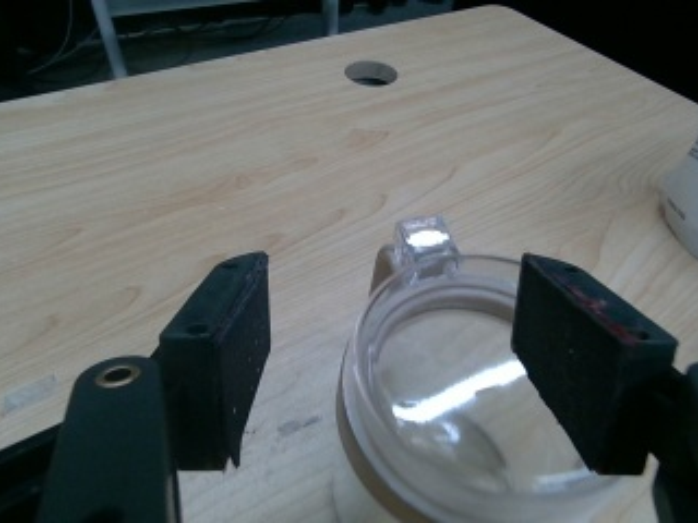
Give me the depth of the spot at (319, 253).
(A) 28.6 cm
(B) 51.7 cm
(A)
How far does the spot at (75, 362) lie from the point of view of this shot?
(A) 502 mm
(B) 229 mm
(B)
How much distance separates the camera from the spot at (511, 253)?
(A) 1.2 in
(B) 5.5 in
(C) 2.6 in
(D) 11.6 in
(D)
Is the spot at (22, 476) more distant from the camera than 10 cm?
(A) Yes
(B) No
(B)
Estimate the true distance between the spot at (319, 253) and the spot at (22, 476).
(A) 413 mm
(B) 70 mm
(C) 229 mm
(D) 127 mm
(C)
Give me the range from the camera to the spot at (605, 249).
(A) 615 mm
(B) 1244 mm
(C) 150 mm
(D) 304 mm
(D)
